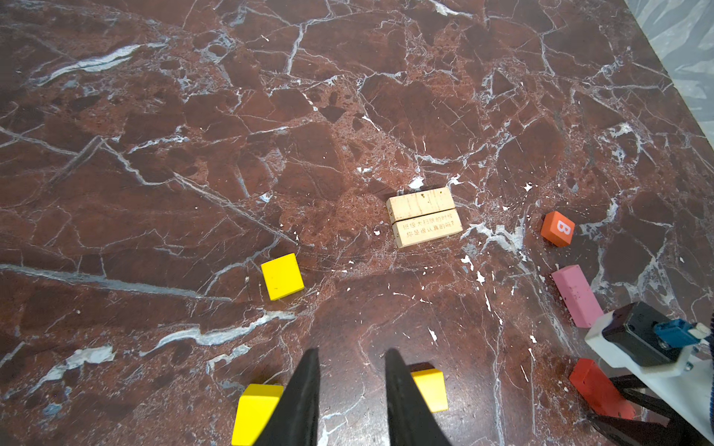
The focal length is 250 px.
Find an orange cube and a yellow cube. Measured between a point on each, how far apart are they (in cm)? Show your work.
Orange cube: pixel (559, 228), depth: about 30.5 cm
Yellow cube: pixel (281, 271), depth: about 21.9 cm
Difference in the image plane: about 31.5 cm
Depth difference = 30.5 - 21.9 = 8.6 cm
Distance = sqrt(difference in the image plane^2 + depth difference^2) = sqrt(31.5^2 + 8.6^2) = 32.7 cm
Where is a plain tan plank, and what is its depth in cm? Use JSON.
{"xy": [425, 228], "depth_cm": 27.3}
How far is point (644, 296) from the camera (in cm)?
32.1
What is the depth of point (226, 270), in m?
0.239
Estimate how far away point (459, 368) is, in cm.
25.4
